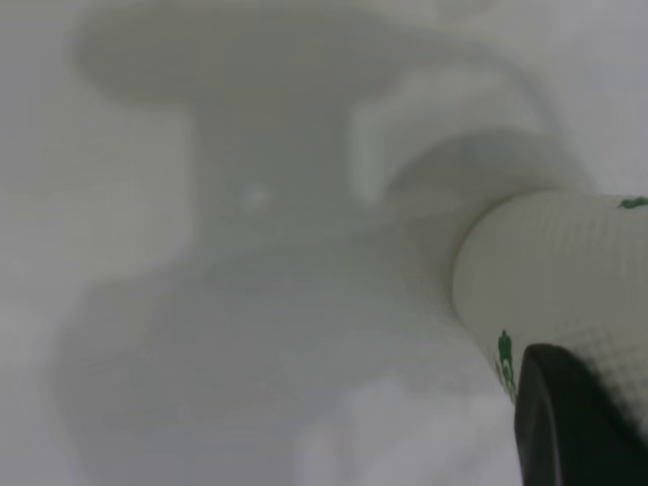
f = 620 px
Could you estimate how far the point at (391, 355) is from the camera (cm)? 23.1 cm or so.
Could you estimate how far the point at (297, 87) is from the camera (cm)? 20.7 cm or so.
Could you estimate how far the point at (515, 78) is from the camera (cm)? 21.7 cm or so.
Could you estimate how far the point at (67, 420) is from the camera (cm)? 21.6 cm or so.
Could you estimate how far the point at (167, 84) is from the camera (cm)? 20.0 cm or so.
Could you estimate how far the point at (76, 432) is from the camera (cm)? 21.7 cm or so.
